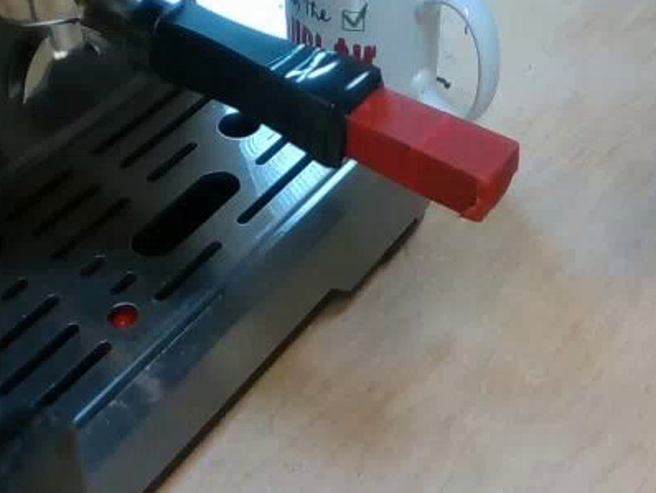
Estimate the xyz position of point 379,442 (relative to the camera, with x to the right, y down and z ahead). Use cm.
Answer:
(2.0, 7.7, 39.1)

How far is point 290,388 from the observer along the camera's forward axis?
0.411 m

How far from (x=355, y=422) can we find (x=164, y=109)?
165 millimetres

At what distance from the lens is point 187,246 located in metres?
0.389

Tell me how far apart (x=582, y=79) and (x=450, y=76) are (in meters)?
0.074

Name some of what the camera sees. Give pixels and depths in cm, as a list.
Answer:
- espresso machine [248,355]: 38.0 cm

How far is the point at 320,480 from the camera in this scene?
1.247 ft

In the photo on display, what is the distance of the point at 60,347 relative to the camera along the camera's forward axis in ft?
1.180

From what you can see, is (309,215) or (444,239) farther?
(444,239)

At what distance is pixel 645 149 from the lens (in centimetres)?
51.8

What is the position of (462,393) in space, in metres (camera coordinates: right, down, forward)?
(0.055, 0.060, 0.408)

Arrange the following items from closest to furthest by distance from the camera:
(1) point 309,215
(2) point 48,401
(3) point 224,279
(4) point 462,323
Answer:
(2) point 48,401 → (3) point 224,279 → (1) point 309,215 → (4) point 462,323

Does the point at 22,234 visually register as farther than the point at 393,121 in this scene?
Yes

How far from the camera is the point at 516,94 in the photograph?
55.4cm

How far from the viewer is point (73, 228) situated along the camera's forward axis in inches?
15.68

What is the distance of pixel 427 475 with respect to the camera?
381 millimetres

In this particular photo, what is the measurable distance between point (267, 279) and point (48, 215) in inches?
3.72

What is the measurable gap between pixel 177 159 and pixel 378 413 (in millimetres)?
137
